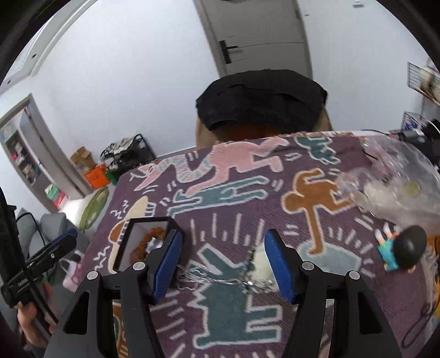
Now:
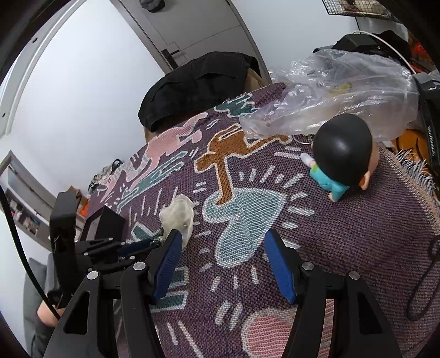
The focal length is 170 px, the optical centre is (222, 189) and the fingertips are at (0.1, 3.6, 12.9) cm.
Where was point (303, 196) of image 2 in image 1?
[370, 262]
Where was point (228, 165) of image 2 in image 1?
[318, 216]
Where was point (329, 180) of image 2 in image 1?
[392, 259]
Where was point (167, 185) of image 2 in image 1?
[249, 213]
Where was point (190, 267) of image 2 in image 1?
[284, 306]
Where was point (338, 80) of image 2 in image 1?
[411, 176]
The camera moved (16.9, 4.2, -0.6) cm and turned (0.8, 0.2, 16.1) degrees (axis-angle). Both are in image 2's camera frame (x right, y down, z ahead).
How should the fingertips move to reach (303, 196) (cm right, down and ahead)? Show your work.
Same point in image 1: (370, 262)
Lens distortion: too large to triangulate
Estimated depth ~ 18.1 cm
Right of the camera ~ 9.3 cm
Down from the camera ~ 0.8 cm
Offset = (right, down, depth) - fingertips = (9.3, 0.8, 18.1) - (0.1, 3.6, 12.9) = (9.2, -2.8, 5.2) cm
Is that point where the fingertips would close? no
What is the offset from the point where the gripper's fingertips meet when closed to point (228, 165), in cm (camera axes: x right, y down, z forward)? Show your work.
Same point in image 1: (318, 216)
Lens distortion: too large to triangulate
Estimated depth ~ 27.5 cm
Right of the camera = (x - centre x) * depth / focal length = (228 - 222) * 27.5 / 170 = 1.0 cm
Down from the camera = (y - centre y) * depth / focal length = (165 - 189) * 27.5 / 170 = -3.9 cm
Offset = (right, down, depth) - fingertips = (1.0, -3.9, 27.5) - (0.1, 3.6, 12.9) = (0.9, -7.5, 14.6) cm
Is that point where the fingertips would close? no
